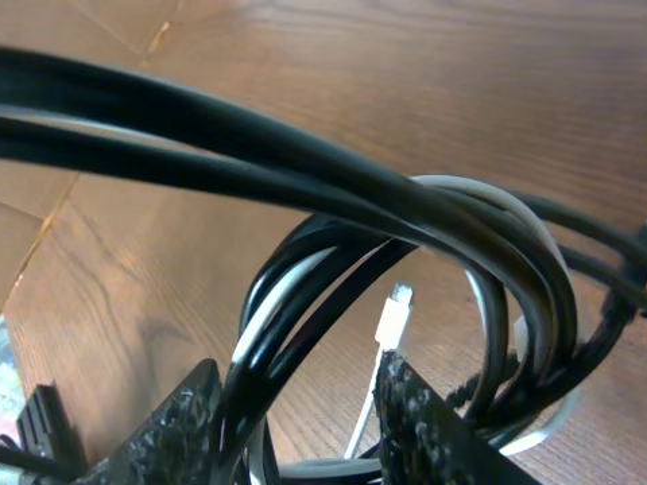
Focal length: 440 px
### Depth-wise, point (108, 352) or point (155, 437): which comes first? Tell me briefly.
point (155, 437)

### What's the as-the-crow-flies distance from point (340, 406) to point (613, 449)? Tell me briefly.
approx 16.1 centimetres

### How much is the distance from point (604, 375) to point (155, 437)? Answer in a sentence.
It's about 24.8 centimetres.

